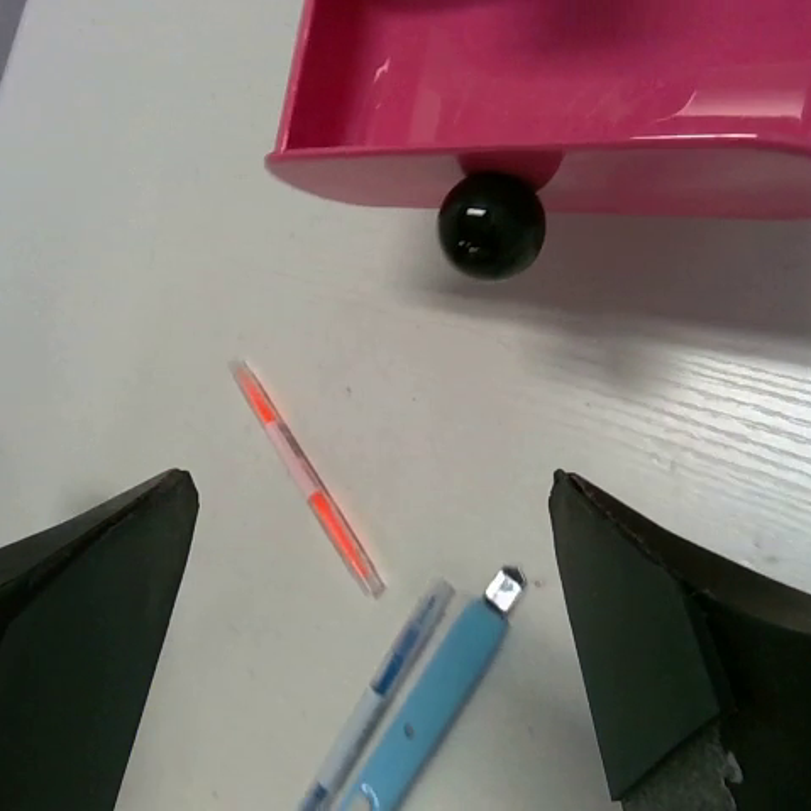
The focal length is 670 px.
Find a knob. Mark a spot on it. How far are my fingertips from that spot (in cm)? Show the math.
Where the fingertips would meet: pixel (371, 488), depth ≈ 14.9 cm
Knob: pixel (491, 224), depth ≈ 18.0 cm
Ahead = object depth − fingertip depth = 18.0 − 14.9 = 3.1 cm
Right of the fingertips ≈ 3.1 cm
Down from the fingertips ≈ -6.8 cm
Distance = √(ahead² + right² + down²) = √(3.1² + 3.1² + (-6.8)²) = 8.1 cm
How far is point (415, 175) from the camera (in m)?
0.202
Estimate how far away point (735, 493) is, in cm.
21.4
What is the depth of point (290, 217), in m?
0.367
